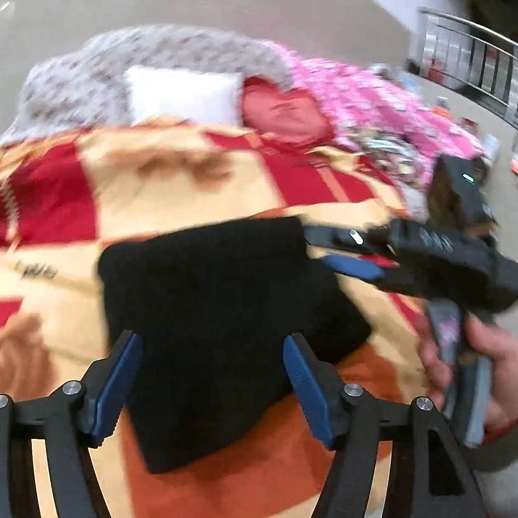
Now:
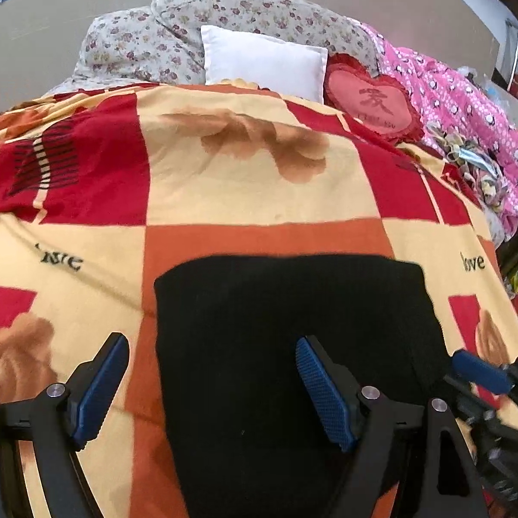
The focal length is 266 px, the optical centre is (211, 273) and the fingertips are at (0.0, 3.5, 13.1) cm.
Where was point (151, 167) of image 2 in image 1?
[99, 196]
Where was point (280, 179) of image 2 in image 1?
[197, 193]
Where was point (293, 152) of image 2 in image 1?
[205, 171]
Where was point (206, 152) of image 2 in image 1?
[139, 180]
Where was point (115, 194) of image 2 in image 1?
[73, 220]
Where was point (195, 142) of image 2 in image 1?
[130, 174]
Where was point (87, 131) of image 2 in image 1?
[44, 174]
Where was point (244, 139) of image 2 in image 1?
[167, 166]
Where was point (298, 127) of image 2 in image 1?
[207, 152]
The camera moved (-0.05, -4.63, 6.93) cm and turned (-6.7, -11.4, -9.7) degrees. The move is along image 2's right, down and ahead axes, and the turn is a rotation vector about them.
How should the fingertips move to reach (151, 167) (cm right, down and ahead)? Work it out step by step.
Same point in image 1: (99, 196)
Lens distortion: too large to triangulate
Depth by eye ≈ 26.0 cm
Right of the camera ≈ -6.3 cm
Down from the camera ≈ -11.2 cm
Offset = (right, down, depth) - fingertips = (-6.3, -11.2, 26.0) - (0.0, 3.5, 13.1) = (-6.3, -14.7, 12.9) cm
If I closed now, would that point be between the fingertips? no
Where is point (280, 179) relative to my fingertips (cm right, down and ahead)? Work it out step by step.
Same point in image 1: (197, 193)
Lens distortion: too large to triangulate
Depth by eye ≈ 26.0 cm
Right of the camera ≈ 7.2 cm
Down from the camera ≈ -9.8 cm
Offset = (right, down, depth) - fingertips = (7.2, -9.8, 26.0) - (0.0, 3.5, 13.1) = (7.2, -13.3, 12.9) cm
If I closed now, would that point be between the fingertips? no
